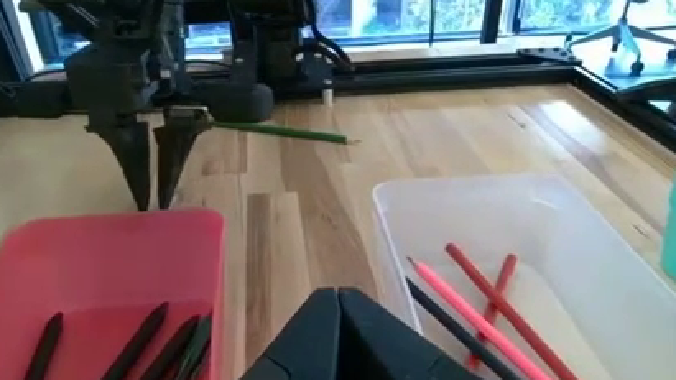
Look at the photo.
The camera depth at the point at x=165, y=58 is 13 inches.
Measured from the camera, the point at x=625, y=148 is 22 inches away.
The point at x=578, y=208 lies at roughly 13 inches from the camera.
Between the point at x=185, y=316 and the point at x=563, y=56, the one that lies farther from the camera is the point at x=563, y=56.
